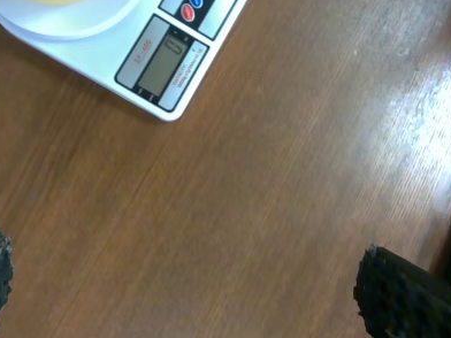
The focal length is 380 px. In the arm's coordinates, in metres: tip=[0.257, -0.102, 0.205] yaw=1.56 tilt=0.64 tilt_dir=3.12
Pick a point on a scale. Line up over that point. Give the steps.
Scale: at (139, 35)
Spot straight below the gripper: (184, 221)
Error right in the picture ≈ -0.040 m
Error up in the picture ≈ 0.152 m
Picture right, in the arm's axes = (cos(yaw), sin(yaw)) = (cos(1.56), sin(1.56)) = (0.011, 1.000)
Picture up, in the arm's axes = (-sin(yaw), cos(yaw)) = (-1.000, 0.011)
Move = error right * picture right + error up * picture up = -0.040 * (0.011, 1.000) + 0.152 * (-1.000, 0.011) = (-0.152, -0.038) m
New position = tip + move = (0.257, -0.102) + (-0.152, -0.038) = (0.105, -0.140) m
Distance to move = sqrt((-0.152)^2 + (-0.038)^2) = 0.157 m
Already lined up (within 0.02 m)? 0.157 >= 0.02, so no
